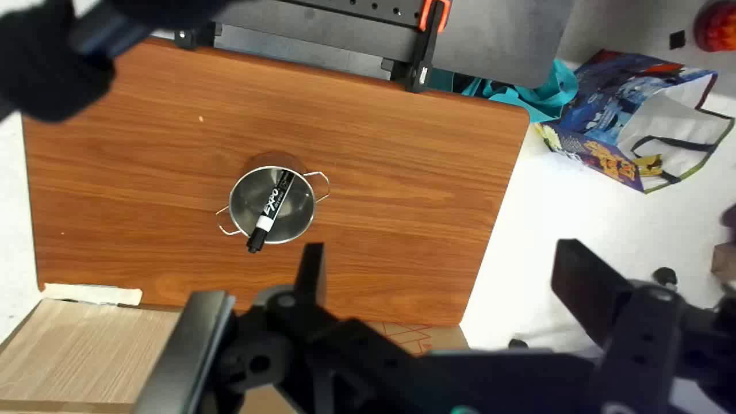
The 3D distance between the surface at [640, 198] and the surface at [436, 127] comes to 115.4 centimeters.
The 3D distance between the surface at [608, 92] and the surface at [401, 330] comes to 77.7 centimeters.
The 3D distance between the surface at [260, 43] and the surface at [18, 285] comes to 61.5 centimeters.
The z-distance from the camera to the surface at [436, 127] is 52.5 centimeters.
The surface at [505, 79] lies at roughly 51.8 centimeters from the camera.
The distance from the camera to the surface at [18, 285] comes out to 73.6 centimeters.
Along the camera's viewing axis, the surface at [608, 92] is 99.4 centimeters out.
